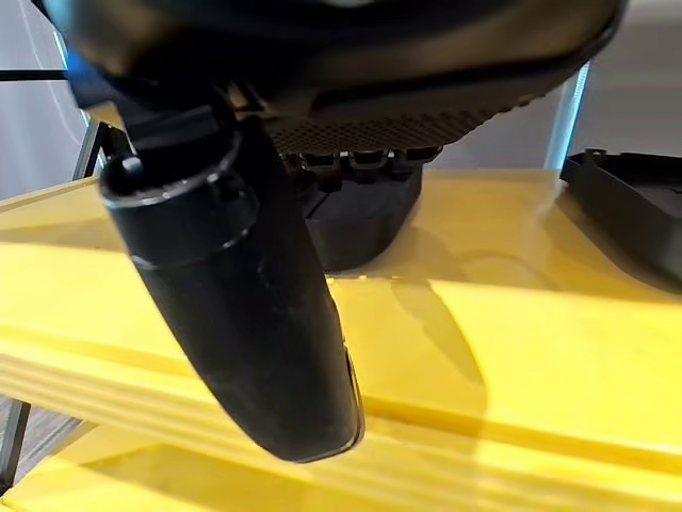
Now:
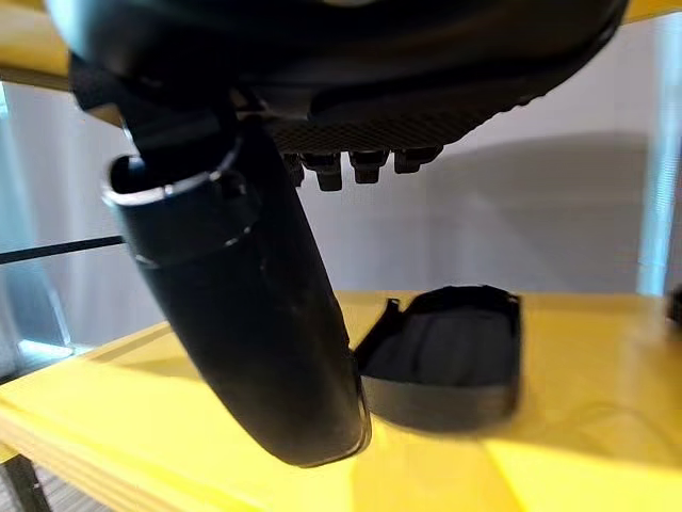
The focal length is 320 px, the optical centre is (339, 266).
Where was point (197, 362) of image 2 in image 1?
on the gripper
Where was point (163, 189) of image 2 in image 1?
on the gripper
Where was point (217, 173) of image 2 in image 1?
on the gripper
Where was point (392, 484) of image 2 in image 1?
hidden
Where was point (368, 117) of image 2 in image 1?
on the gripper
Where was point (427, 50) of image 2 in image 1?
on the gripper
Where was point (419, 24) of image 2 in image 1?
on the gripper
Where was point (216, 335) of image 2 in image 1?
on the gripper
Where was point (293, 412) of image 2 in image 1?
on the gripper
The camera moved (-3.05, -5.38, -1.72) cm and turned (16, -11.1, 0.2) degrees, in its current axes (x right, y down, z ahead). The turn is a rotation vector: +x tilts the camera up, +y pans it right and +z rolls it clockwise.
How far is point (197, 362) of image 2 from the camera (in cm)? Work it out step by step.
In image 1: it moves with the camera, so can't triangulate
Estimated depth ≈ 6.4 cm
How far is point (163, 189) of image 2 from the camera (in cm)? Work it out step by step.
In image 1: it moves with the camera, so can't triangulate
Estimated depth ≈ 5.0 cm
